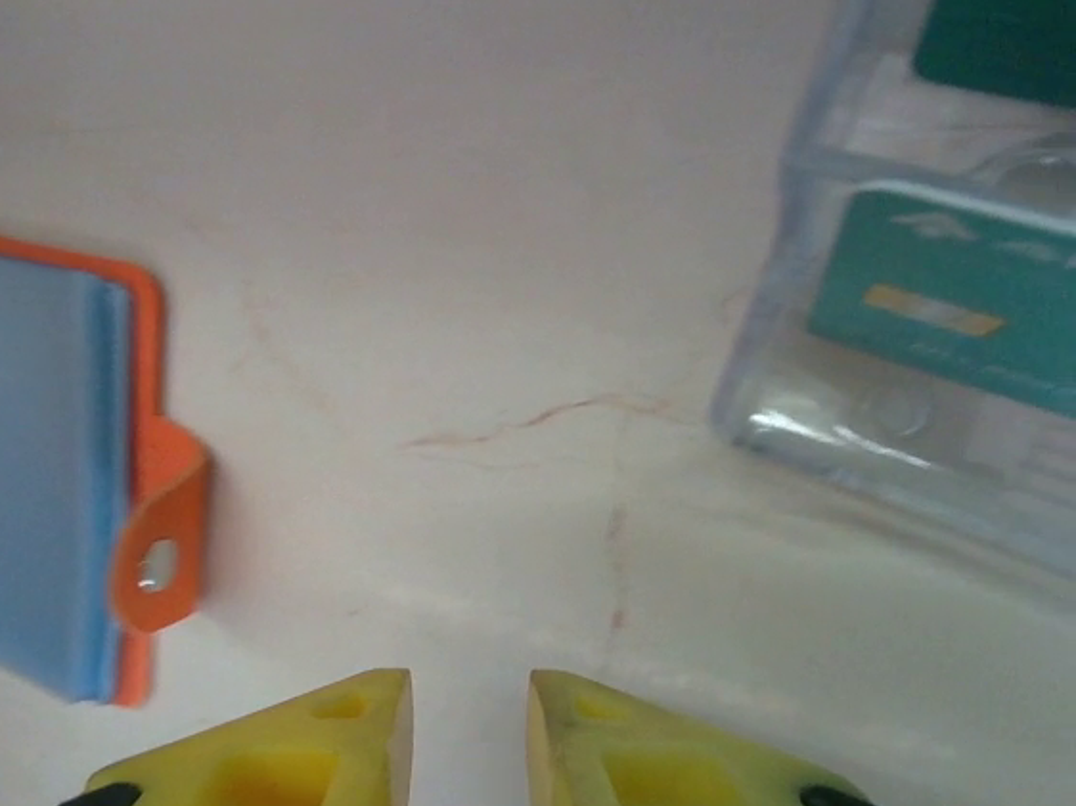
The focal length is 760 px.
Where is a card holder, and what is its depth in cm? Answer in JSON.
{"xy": [31, 494], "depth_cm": 16.2}
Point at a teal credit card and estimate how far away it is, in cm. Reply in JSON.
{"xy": [996, 33], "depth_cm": 8.4}
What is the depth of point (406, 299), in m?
0.125
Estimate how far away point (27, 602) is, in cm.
17.0
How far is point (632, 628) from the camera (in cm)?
11.7
